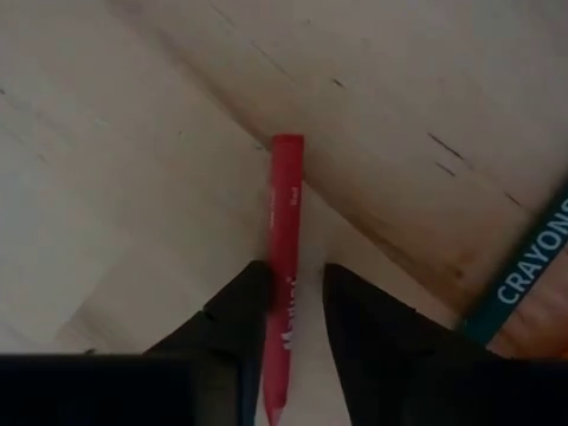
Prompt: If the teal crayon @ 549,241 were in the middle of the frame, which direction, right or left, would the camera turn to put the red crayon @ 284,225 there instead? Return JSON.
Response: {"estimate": "left"}

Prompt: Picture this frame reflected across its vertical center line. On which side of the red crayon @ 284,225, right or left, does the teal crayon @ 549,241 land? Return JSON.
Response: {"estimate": "left"}

